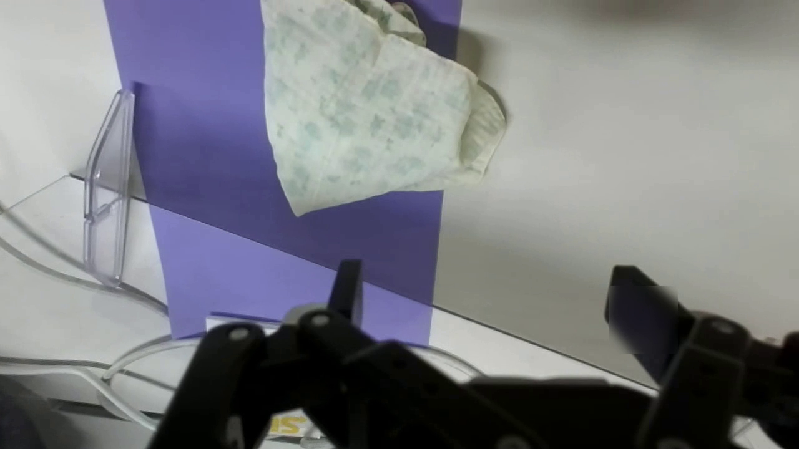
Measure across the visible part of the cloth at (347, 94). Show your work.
True span ~ 14.6 cm
Opposite edges: (266, 110), (471, 72)
Span in the image = sqrt((471 - 266)**2 + (110 - 72)**2) = 208 px
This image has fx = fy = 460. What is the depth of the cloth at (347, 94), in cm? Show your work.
Depth = focal length * true span / span in the image = 460 * 14.6 / 208 = 32.3 cm
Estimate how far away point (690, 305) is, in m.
0.432
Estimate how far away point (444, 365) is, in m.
0.474
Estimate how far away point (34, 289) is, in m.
0.450
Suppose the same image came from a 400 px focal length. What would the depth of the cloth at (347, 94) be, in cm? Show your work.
Depth = focal length * true span / span in the image = 400 * 14.6 / 208 = 28.1 cm
